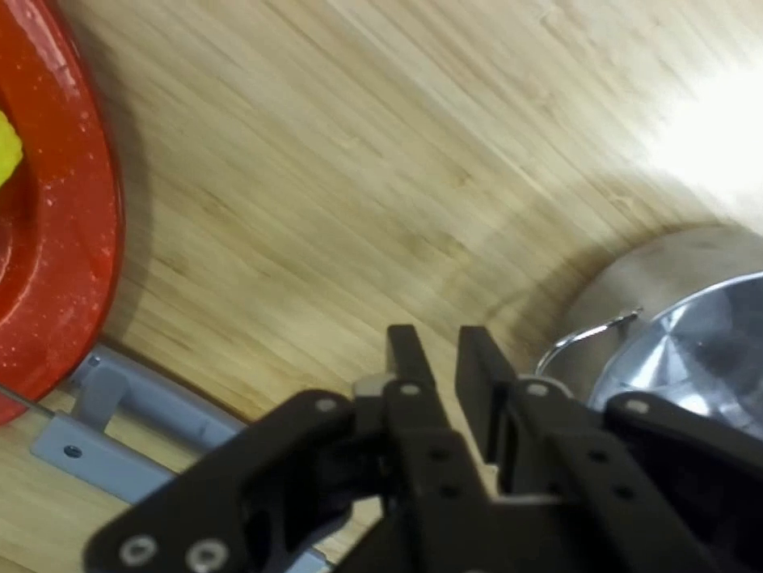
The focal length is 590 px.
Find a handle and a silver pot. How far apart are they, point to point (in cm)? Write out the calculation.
Handle: at (628, 316), depth: about 22.6 cm
Silver pot: at (710, 320), depth: about 26.8 cm
Offset in the image plane: about 5.8 cm
Depth offset = 26.8 - 22.6 = 4.2 cm
Distance = sqrt(offset in the image plane^2 + depth offset^2) = sqrt(5.8^2 + 4.2^2) = 7.2 cm
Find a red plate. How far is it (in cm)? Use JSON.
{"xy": [6, 304], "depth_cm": 25.8}
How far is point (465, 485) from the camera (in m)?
0.09
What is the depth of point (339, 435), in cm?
11.5
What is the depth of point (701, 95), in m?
0.23
